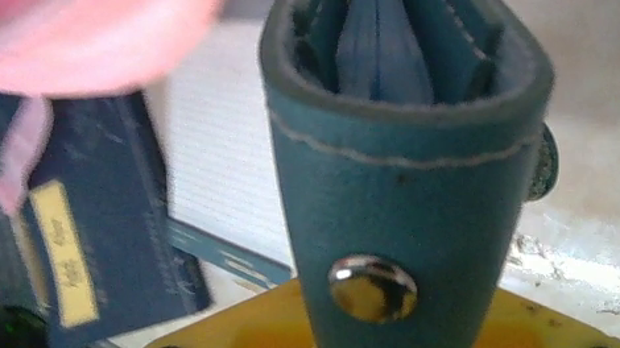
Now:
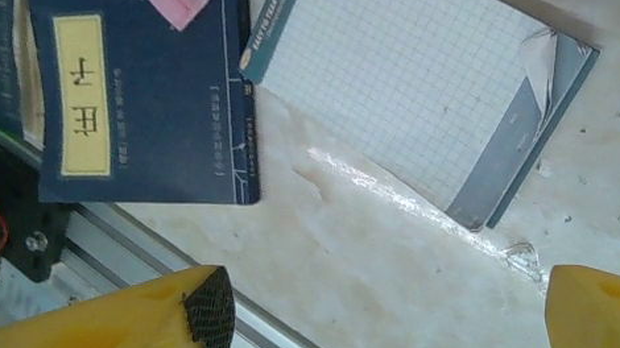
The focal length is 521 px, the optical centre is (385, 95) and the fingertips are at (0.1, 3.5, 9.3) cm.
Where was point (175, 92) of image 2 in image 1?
[124, 229]
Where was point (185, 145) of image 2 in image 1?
[141, 273]
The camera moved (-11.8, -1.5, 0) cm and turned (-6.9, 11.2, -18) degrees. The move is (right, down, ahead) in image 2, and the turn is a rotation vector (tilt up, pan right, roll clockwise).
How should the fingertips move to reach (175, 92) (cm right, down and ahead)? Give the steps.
In image 1: (124, 229)
Lens distortion: small
Corrected for the turn = (124, 229) rotated by (6.9, -11.2, 18) degrees = (-36, 64)
Parallax in x = -36 - 175 = -211 px
Pixels from centre = -36 - 385 = -421 px
Depth = (focal length * move right - pixels from centre * move ahead) / parallax = (521 * (-11.8) - (-421) * 0) / (-211) = (-6147.8 - 0) / (-211) = -6147.8 / (-211) = 29.1 cm
Right of the camera = (x - centre x) * depth / focal length = (175 - 385) * 29.1 / 521 = -11.7 cm
Down from the camera = (y - centre y) * depth / focal length = (92 - 95) * 29.1 / 521 = -0.2 cm
From the fingertips = (right, down, depth) - fingertips = (-11.7, -0.2, 29.1) - (0.1, 3.5, 9.3) = (-11.8, -3.7, 19.8) cm
Would the fingertips close on that exact spot? no
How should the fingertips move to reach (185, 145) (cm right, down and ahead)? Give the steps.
In image 1: (141, 273)
Lens distortion: small
Corrected for the turn = (141, 273) rotated by (6.9, -11.2, 18) degrees = (-28, 116)
Parallax in x = -28 - 185 = -213 px
Pixels from centre = -28 - 385 = -413 px
Depth = (focal length * move right - pixels from centre * move ahead) / parallax = (521 * (-11.8) - (-413) * 0) / (-213) = (-6147.8 - 0) / (-213) = -6147.8 / (-213) = 28.9 cm
Right of the camera = (x - centre x) * depth / focal length = (185 - 385) * 28.9 / 521 = -11.1 cm
Down from the camera = (y - centre y) * depth / focal length = (145 - 95) * 28.9 / 521 = 2.8 cm
From the fingertips = (right, down, depth) - fingertips = (-11.1, 2.8, 28.9) - (0.1, 3.5, 9.3) = (-11.2, -0.7, 19.6) cm
Would the fingertips close on that exact spot? no
